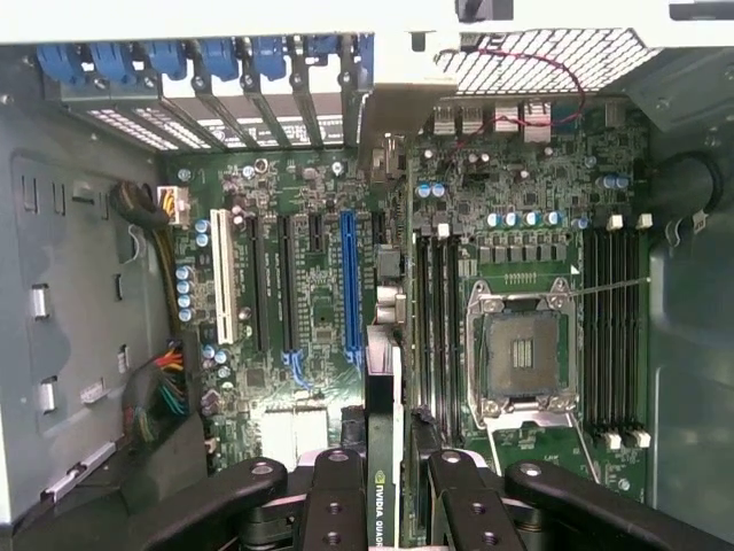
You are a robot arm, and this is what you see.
[request] How far does the camera sit from the point at (619, 445)? Use centimeters. Tell me briefly.
[reply] 31.7 centimeters from the camera.
[request] How far does the camera sit from the point at (303, 318)? Use centimeters. Tell me briefly.
[reply] 30.4 centimeters from the camera.
[request] How far does the camera sit from the gpu @ (384, 458)? Use centimeters. Tell me briefly.
[reply] 12.6 centimeters from the camera.
[request] How far does the camera sit from the point at (603, 106)? Use centimeters. Tell me briefly.
[reply] 28.1 centimeters from the camera.
[request] How far does the camera sit from the point at (474, 478)? Use centimeters. Tell me briefly.
[reply] 9.7 centimeters from the camera.
[request] How far does the camera sit from the point at (707, 364)? Use centimeters. Tell me briefly.
[reply] 26.5 centimeters from the camera.
